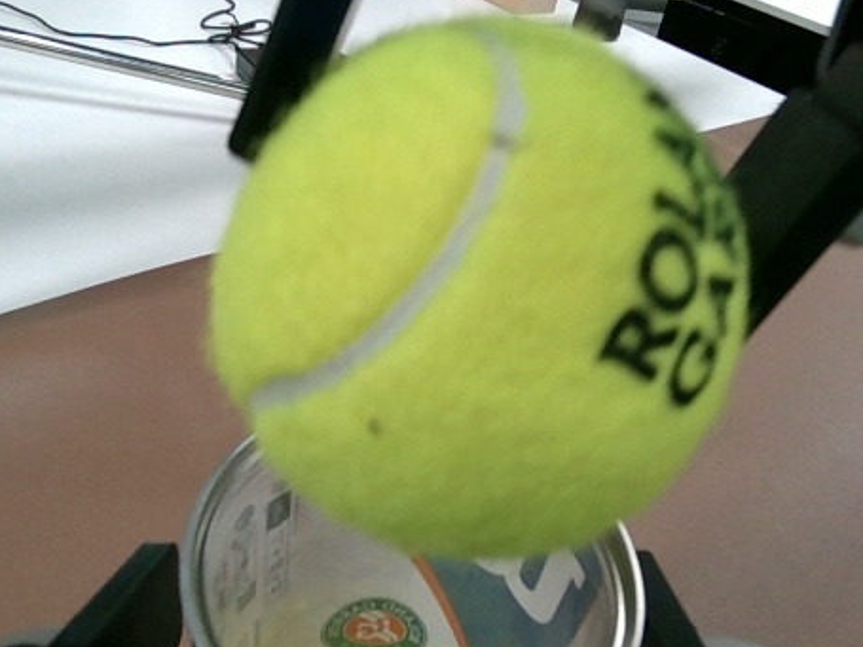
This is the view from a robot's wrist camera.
How far away is the ball from the hand's fingertips?
Options: 2.2 cm | 3.8 cm | 10.9 cm | 6.4 cm
=> 10.9 cm
